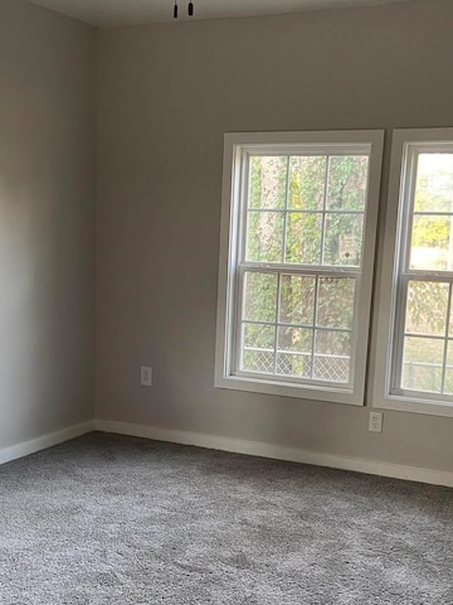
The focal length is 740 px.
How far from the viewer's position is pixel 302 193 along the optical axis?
443 cm

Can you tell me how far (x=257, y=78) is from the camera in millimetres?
4419

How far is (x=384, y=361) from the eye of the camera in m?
4.18

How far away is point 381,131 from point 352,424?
1.64 metres

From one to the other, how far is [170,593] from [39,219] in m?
2.52

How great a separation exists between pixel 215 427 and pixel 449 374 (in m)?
1.48

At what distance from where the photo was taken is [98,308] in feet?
16.4

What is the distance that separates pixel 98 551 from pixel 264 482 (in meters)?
1.20

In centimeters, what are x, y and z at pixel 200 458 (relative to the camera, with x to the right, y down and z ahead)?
(-16, 94, 444)

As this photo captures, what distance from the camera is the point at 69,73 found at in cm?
466

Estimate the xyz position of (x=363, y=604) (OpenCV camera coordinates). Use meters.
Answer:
(0.52, 1.14, 2.71)

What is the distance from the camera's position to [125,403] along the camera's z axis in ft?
16.3

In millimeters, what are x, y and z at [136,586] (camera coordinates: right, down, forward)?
(-350, 1101, 2806)

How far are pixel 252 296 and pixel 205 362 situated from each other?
51 cm

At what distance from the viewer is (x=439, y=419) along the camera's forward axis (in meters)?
4.08

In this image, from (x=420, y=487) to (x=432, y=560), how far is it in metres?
0.94

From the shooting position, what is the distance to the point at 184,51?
4609 millimetres

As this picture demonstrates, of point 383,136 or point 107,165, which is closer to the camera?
point 383,136

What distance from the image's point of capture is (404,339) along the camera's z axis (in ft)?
13.8

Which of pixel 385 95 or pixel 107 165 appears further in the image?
pixel 107 165

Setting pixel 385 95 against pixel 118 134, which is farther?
pixel 118 134
